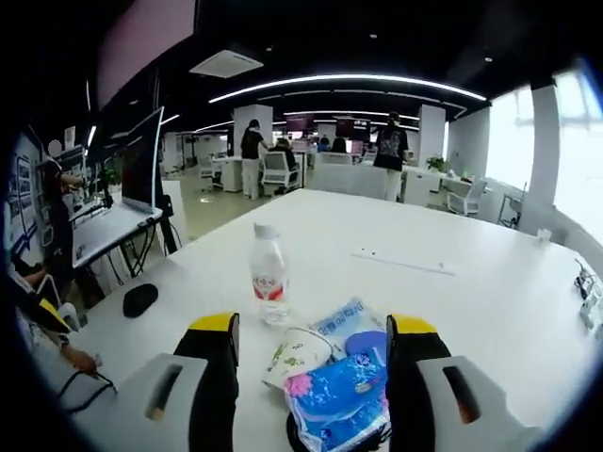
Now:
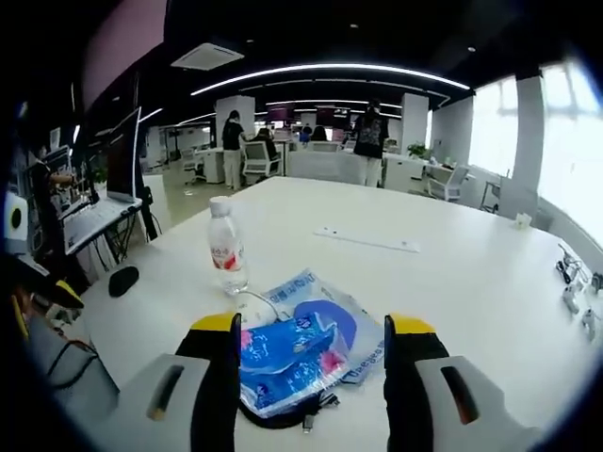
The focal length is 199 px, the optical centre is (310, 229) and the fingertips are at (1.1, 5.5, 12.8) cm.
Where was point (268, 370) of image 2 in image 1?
[336, 417]
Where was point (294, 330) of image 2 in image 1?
[353, 367]
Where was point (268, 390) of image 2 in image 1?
[332, 433]
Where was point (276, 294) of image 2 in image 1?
[324, 325]
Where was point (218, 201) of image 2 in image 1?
[262, 223]
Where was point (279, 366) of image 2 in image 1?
[346, 411]
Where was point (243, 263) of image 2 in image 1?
[288, 292]
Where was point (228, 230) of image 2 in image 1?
[274, 256]
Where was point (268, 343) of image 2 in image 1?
[330, 385]
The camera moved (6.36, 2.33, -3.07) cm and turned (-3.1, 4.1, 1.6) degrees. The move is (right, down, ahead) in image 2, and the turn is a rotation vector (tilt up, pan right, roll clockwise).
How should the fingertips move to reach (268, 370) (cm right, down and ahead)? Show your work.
In image 1: (336, 417)
Lens distortion: too large to triangulate
Depth ≈ 16.8 cm
Right of the camera ≈ -4.5 cm
Down from the camera ≈ 14.9 cm
Offset = (right, down, depth) - fingertips = (-4.5, 14.9, 16.8) - (1.1, 5.5, 12.8) = (-5.6, 9.4, 4.0) cm
Between the fingers? no
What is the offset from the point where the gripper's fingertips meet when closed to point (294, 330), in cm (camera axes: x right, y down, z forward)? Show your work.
In image 1: (353, 367)
Lens distortion: too large to triangulate
Depth ≈ 23.3 cm
Right of the camera ≈ -2.1 cm
Down from the camera ≈ 13.0 cm
Offset = (right, down, depth) - fingertips = (-2.1, 13.0, 23.3) - (1.1, 5.5, 12.8) = (-3.2, 7.5, 10.5) cm
Between the fingers? no
